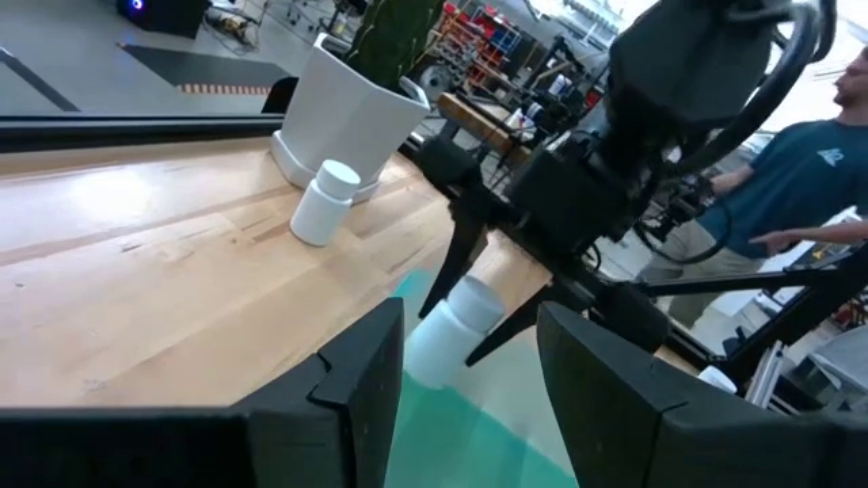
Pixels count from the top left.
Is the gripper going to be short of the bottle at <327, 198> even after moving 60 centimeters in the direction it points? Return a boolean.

False

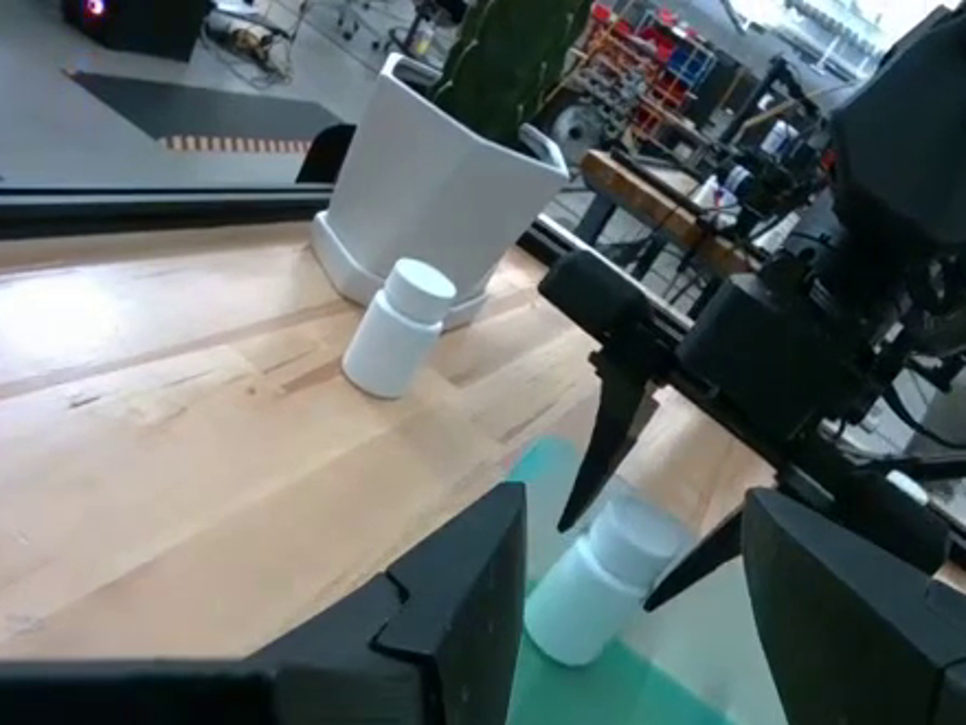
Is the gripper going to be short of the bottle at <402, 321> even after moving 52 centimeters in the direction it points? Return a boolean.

False

